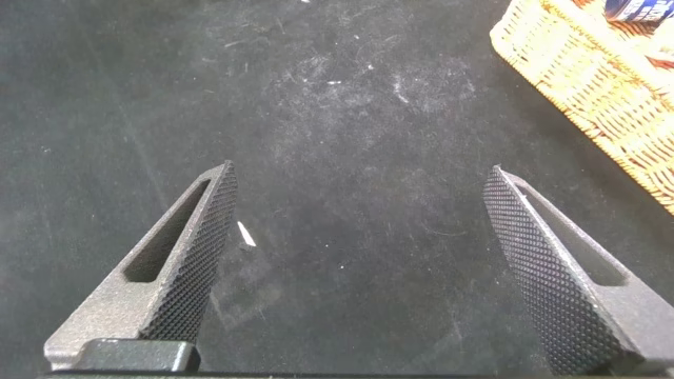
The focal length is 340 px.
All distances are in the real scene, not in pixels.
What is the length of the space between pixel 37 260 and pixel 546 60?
16.51 inches

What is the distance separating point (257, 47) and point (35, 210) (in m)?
0.225

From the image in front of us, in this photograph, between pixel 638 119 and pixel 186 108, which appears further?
pixel 186 108

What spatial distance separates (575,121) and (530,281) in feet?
0.782

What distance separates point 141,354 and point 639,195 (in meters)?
0.332

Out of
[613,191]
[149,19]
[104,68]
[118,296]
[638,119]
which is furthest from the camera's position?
[149,19]

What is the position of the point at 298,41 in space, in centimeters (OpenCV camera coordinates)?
(-3.4, -14.1, 31.7)

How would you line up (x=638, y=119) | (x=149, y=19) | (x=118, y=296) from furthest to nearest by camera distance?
(x=149, y=19), (x=638, y=119), (x=118, y=296)

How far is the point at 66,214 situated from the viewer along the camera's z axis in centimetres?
26.2

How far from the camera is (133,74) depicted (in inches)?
12.10

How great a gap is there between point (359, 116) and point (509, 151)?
0.406 ft

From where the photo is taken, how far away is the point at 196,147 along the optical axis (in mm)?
280

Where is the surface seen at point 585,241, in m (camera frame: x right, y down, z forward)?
(0.070, 0.014, 0.095)

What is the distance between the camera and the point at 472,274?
9.47 inches

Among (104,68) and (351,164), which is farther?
(104,68)

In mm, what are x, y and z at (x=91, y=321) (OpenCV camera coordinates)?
(-53, 28, 73)

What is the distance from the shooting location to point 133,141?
0.928 feet

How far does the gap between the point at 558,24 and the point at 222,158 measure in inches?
10.74

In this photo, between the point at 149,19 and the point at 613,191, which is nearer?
the point at 613,191

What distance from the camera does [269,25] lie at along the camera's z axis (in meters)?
0.325

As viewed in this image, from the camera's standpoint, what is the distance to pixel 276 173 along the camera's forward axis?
27.2cm

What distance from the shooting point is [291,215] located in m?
0.259

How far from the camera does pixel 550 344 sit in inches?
3.68
